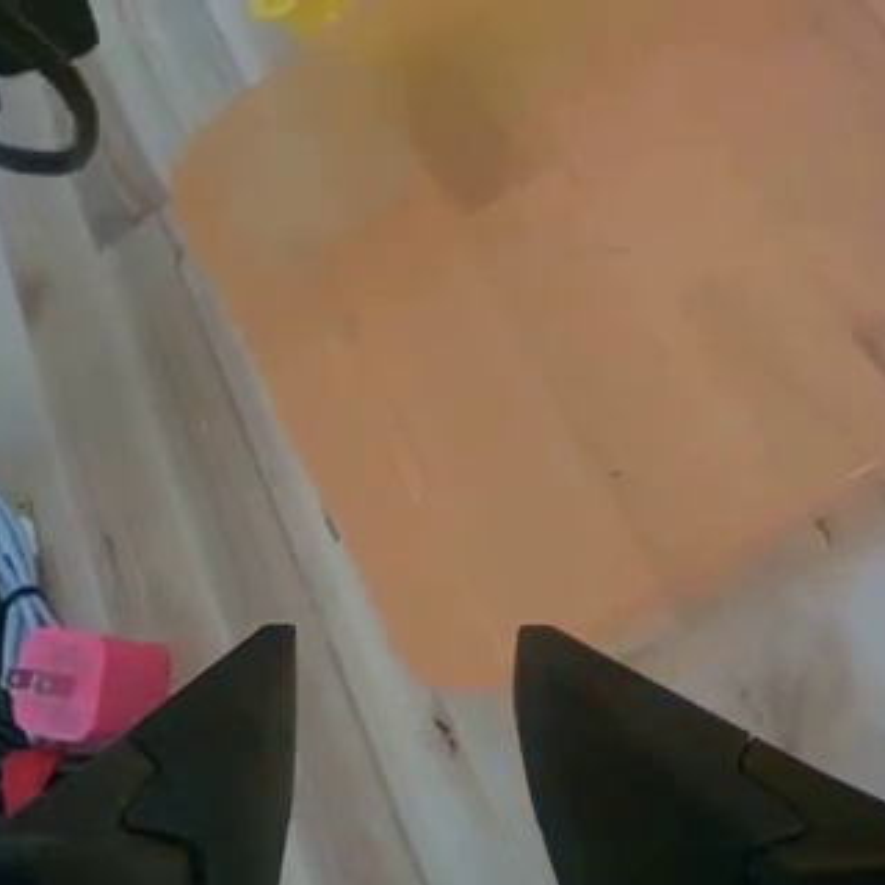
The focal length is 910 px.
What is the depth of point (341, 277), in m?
0.319
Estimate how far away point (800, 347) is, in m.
0.249
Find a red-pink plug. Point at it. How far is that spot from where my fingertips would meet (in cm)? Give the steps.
Where the fingertips would meet: pixel (414, 659), depth ≈ 10.9 cm
Red-pink plug: pixel (89, 681), depth ≈ 28.2 cm
Ahead = object depth - fingertip depth = 28.2 - 10.9 = 17.3 cm
Right of the fingertips ≈ -8.4 cm
Down from the fingertips ≈ 3.6 cm
Straight-line distance = √(ahead² + right² + down²) = √(17.3² + (-8.4)² + 3.6²) = 19.6 cm
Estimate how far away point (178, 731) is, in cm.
7.6
